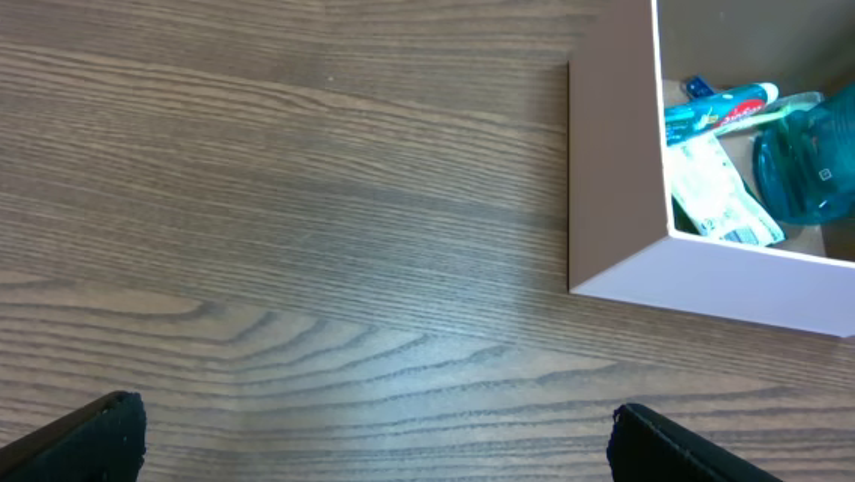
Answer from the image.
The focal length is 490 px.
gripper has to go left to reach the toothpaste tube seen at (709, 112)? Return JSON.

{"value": false}

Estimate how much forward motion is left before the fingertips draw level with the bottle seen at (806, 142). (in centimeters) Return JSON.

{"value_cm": 24.4}

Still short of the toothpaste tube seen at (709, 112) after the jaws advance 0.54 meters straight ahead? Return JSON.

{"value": false}

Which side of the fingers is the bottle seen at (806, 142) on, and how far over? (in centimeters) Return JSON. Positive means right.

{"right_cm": 28.1}

